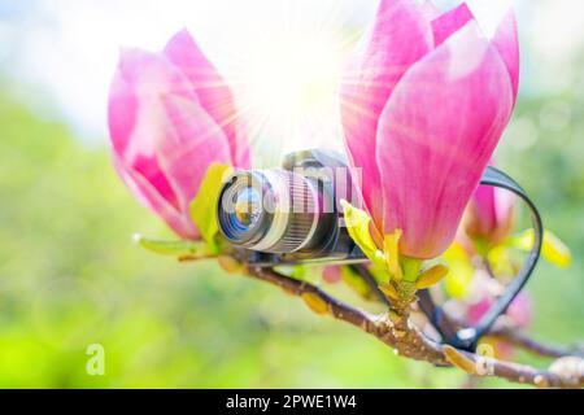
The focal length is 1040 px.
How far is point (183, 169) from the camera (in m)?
0.405
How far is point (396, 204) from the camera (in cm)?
33.5
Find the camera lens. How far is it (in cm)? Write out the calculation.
Location: (270, 210)
Edges: (218, 206), (321, 215)
Span in pixels = sqrt((321 - 218)^2 + (215 - 206)^2) = 103 px
Physical span ≈ 3.4 cm
Depth = focal length * physical span / span in pixels = 1040 * 3.4 / 103 = 34.3 cm
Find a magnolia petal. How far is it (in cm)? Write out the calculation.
Location: (440, 140)
Edges: (404, 254), (474, 23)
Span in pixels = sqrt((474 - 404)^2 + (254 - 23)^2) = 241 px
Physical span ≈ 7.5 cm
Depth = focal length * physical span / span in pixels = 1040 * 7.5 / 241 = 32.4 cm
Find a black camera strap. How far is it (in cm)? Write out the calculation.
Location: (511, 289)
Edges: (456, 346), (526, 193)
Span in pixels = sqrt((526 - 456)^2 + (346 - 193)^2) = 168 px
Physical span ≈ 6.2 cm
Depth = focal length * physical span / span in pixels = 1040 * 6.2 / 168 = 38.4 cm
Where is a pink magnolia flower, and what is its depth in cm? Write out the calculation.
Location: (171, 127)
Edges: (169, 42), (182, 236)
Span in pixels = sqrt((182 - 169)^2 + (236 - 42)^2) = 194 px
Physical span ≈ 7.5 cm
Depth = focal length * physical span / span in pixels = 1040 * 7.5 / 194 = 40.2 cm
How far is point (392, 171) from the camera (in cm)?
33.1
